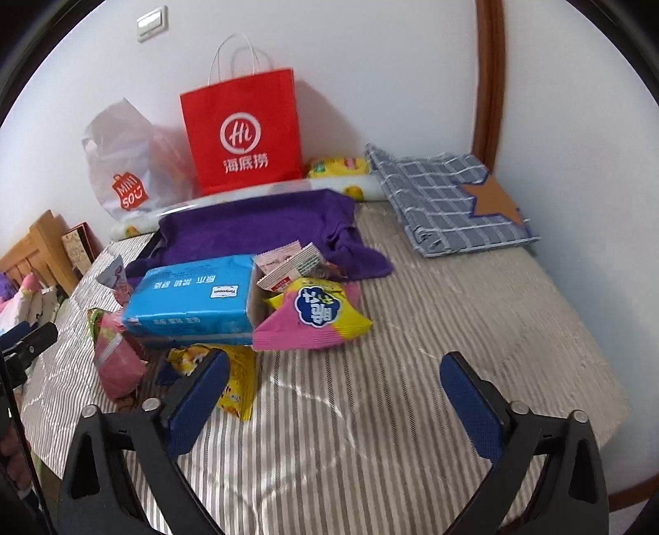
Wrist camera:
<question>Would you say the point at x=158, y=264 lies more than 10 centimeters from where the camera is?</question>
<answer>yep</answer>
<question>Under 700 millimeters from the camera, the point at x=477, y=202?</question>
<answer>yep</answer>
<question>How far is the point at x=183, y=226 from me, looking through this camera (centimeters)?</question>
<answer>42.2 centimeters</answer>
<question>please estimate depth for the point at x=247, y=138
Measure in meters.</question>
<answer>0.413 meters</answer>
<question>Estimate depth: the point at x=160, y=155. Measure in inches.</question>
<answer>15.5 inches</answer>
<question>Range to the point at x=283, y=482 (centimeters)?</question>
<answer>14.5 centimeters</answer>
